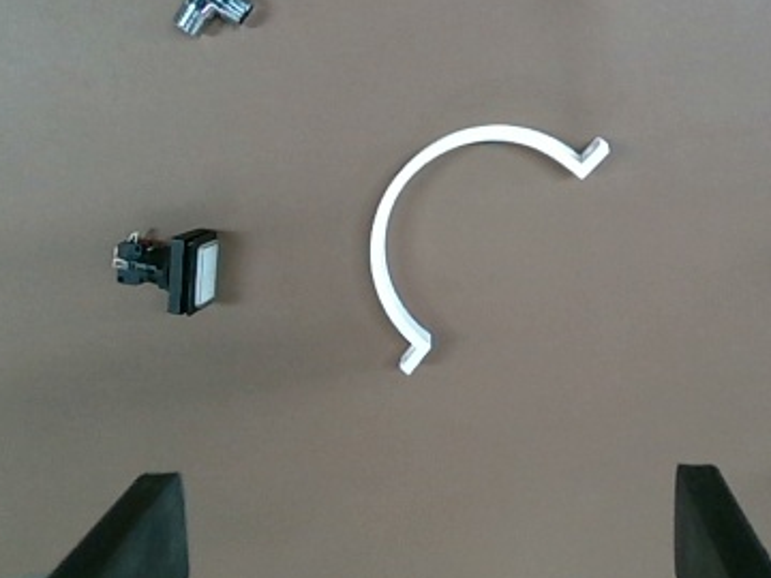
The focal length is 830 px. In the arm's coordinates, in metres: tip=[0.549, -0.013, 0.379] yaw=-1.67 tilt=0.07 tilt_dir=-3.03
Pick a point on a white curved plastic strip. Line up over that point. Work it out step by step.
White curved plastic strip: pixel (581, 163)
Where the gripper would land: (461, 173)
Gap right in the image ≈ 0.077 m
Gap up in the image ≈ 0.006 m
Image right, in the arm's axes = (cos(yaw), sin(yaw)) = (cos(-1.67), sin(-1.67)) = (-0.099, -0.995)
Image up, in the arm's axes = (-sin(yaw), cos(yaw)) = (0.995, -0.099)
Move = gap right × image right + gap up × image up = 0.077 × (-0.099, -0.995) + 0.006 × (0.995, -0.099) = (-0.002, -0.077) m
Target = tip + move = (0.549, -0.013) + (-0.002, -0.077) = (0.547, -0.090) m
Length of the move = √((-0.002)² + (-0.077)²) = 0.077 m
Lined up already (within 0.02 m)? 0.077 ≥ 0.02, so no
